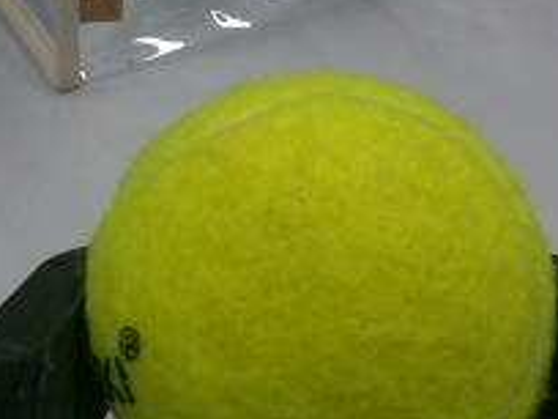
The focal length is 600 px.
* **deeper object, pixel x=97, y=272 vs pixel x=335, y=50:** pixel x=335, y=50
* **depth at pixel x=118, y=305:** 3 in
* **pixel x=337, y=94 depth estimate:** 3 in
* **depth reading for pixel x=258, y=102:** 3 in
